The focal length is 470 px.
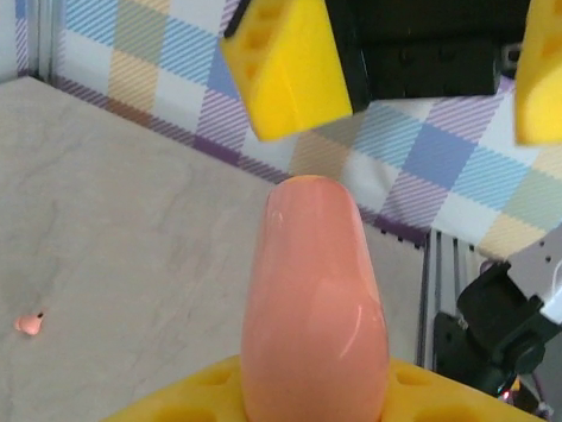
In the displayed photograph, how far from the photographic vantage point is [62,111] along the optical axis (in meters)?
0.74

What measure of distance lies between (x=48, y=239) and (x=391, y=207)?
51.9cm

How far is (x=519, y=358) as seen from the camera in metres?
0.41

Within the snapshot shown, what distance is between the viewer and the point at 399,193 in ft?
2.54

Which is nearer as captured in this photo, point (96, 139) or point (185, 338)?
point (185, 338)

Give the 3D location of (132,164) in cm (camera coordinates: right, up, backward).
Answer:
(-21.1, 6.6, -67.8)

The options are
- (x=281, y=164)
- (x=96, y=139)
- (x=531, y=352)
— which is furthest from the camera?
(x=281, y=164)

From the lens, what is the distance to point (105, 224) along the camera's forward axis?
0.56m

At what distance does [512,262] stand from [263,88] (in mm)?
386

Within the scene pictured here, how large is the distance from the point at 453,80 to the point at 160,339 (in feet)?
1.23

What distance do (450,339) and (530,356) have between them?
0.14 meters

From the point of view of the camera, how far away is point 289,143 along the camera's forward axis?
2.597 feet

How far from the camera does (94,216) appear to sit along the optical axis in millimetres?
566

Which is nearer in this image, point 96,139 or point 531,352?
point 531,352

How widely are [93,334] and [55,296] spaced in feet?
0.19

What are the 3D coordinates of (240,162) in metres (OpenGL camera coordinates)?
(-0.071, 0.087, -0.838)

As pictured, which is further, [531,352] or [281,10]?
[531,352]

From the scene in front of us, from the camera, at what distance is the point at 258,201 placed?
69.4 cm

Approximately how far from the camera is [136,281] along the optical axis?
0.50 meters

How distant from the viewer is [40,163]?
62.0 centimetres

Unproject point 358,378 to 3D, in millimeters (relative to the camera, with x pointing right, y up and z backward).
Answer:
(10, -21, -58)

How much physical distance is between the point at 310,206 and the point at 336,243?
0.042 ft

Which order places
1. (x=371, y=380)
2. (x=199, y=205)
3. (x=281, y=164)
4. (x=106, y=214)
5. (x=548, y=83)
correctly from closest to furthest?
1. (x=371, y=380)
2. (x=548, y=83)
3. (x=106, y=214)
4. (x=199, y=205)
5. (x=281, y=164)
